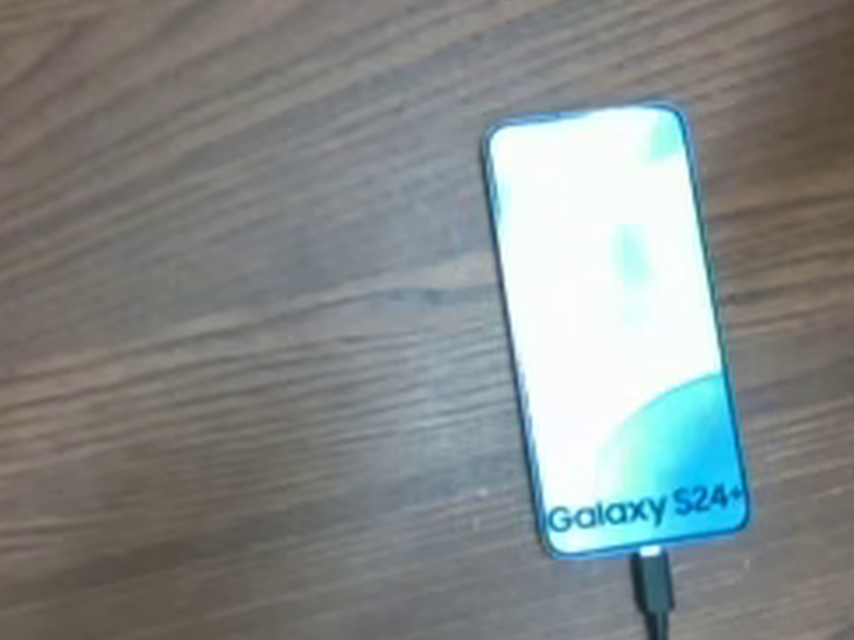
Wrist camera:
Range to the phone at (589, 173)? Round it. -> Approx. 41 cm
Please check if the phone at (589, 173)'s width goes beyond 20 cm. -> No
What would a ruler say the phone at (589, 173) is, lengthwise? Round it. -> Approx. 16 cm
